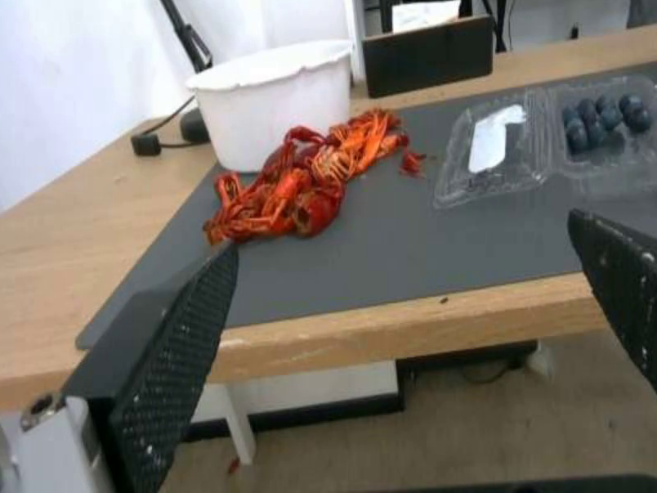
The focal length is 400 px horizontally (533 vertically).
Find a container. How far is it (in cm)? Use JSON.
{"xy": [265, 93], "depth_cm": 44.9}
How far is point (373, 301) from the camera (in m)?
0.273
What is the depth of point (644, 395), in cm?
107.1
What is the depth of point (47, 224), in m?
0.489
